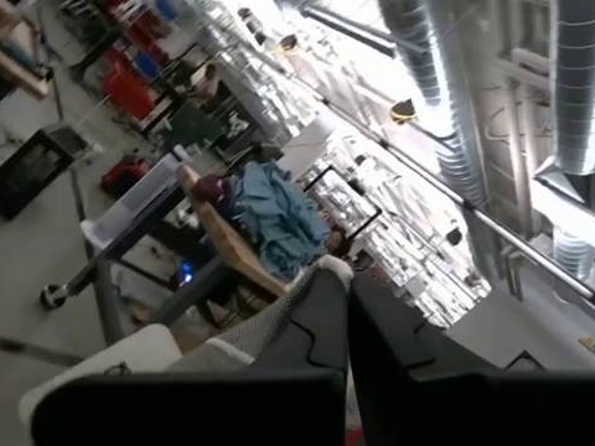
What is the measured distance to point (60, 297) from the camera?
6.793ft

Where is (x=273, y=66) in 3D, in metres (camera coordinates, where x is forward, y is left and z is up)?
(5.610, 0.341, 2.212)

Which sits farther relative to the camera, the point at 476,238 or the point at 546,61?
the point at 476,238

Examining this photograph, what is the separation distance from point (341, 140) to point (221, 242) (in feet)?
13.140

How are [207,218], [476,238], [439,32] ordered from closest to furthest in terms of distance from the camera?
[207,218] < [439,32] < [476,238]

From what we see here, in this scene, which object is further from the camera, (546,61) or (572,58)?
(546,61)

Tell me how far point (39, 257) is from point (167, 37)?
3973mm

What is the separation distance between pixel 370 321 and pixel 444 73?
362.9 centimetres

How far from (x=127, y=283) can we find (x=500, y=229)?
9.549 ft

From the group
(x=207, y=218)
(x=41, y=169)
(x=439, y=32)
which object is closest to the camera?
(x=207, y=218)

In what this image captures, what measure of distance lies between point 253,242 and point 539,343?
3928 millimetres

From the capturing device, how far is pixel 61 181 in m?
3.344

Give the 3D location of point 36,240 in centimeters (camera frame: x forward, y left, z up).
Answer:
(245.6, 160.8, -11.0)

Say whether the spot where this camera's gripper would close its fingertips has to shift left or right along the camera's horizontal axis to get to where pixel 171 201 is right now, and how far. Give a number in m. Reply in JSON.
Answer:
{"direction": "left", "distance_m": 0.648}

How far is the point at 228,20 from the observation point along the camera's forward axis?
5507mm

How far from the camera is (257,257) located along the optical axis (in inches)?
70.67

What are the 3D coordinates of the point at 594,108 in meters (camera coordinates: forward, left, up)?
(1.988, -1.506, 0.582)

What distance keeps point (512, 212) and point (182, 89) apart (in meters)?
4.392

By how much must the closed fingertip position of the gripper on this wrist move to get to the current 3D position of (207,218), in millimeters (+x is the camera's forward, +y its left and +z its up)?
(1624, 400, 37)

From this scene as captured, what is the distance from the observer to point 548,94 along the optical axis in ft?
9.555

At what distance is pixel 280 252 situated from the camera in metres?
1.852

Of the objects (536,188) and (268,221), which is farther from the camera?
(536,188)

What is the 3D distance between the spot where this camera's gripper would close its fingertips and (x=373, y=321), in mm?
36

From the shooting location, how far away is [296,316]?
0.074 m

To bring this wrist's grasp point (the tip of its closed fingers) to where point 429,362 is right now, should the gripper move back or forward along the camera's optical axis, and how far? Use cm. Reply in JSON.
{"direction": "back", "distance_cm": 5.1}

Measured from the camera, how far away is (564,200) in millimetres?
2659

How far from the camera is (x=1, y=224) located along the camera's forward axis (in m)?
2.315
